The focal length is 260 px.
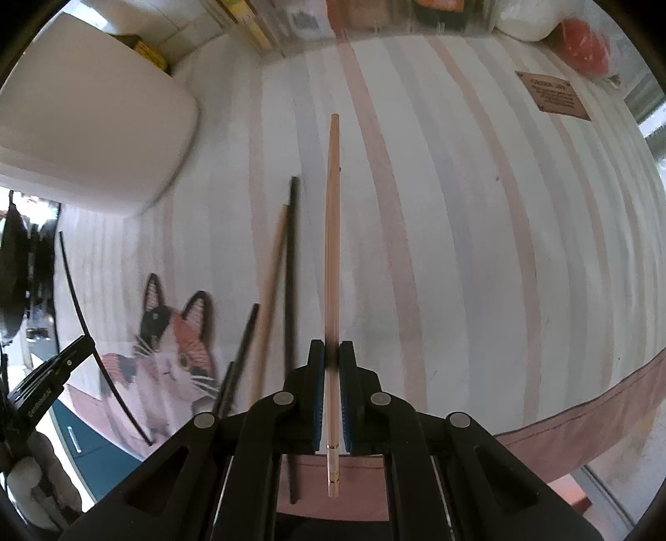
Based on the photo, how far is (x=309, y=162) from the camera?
0.536 ft

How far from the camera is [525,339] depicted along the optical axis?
0.126 meters

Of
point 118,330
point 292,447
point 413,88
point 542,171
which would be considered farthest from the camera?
point 118,330

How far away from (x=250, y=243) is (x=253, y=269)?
1.8cm

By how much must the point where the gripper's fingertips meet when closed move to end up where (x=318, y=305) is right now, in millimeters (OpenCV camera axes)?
(-11, -23, 29)

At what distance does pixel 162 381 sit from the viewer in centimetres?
19.1

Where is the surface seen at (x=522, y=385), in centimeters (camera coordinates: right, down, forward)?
(12.3, 6.7, 12.5)

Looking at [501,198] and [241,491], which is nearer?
[241,491]

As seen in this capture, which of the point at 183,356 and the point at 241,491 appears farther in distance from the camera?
the point at 183,356

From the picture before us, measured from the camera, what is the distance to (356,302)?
0.153 metres

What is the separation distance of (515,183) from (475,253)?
61 millimetres

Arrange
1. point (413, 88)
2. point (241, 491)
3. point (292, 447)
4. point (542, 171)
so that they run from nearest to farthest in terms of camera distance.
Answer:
1. point (241, 491)
2. point (292, 447)
3. point (542, 171)
4. point (413, 88)

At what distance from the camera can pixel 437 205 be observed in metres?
0.143

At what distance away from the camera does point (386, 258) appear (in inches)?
5.88

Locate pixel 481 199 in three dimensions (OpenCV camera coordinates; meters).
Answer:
(0.093, -0.053, 0.136)

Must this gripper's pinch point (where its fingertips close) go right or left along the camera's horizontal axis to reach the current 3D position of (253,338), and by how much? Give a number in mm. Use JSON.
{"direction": "left", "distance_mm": 57}

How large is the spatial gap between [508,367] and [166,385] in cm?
27.8

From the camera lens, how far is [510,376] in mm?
127

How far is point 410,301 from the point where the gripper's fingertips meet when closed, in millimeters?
53

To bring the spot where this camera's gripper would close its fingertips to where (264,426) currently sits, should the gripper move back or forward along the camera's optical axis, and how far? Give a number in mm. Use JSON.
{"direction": "back", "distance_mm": 68}

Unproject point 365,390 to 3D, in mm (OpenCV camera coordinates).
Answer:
(11, 37, 82)

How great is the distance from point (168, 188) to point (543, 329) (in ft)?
1.070

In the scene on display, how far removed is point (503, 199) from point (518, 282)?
0.053 metres

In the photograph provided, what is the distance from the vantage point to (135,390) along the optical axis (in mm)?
203

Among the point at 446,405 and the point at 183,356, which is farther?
the point at 183,356

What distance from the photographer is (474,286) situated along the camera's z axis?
0.447ft

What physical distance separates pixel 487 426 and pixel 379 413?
12.1 centimetres
